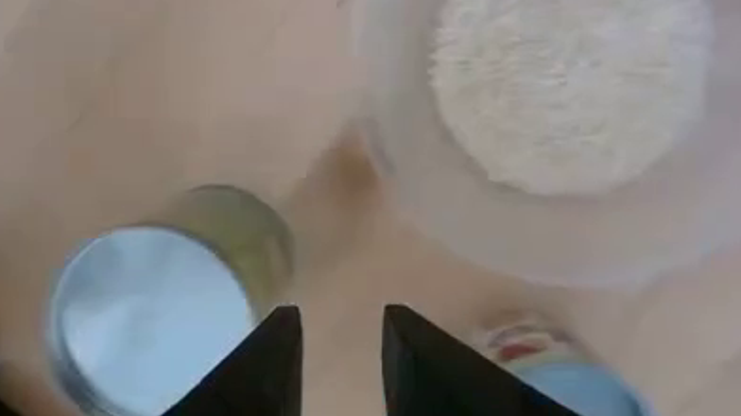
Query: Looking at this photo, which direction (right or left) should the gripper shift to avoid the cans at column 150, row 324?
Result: right
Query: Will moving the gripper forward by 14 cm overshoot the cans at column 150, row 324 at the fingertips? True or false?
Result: True.
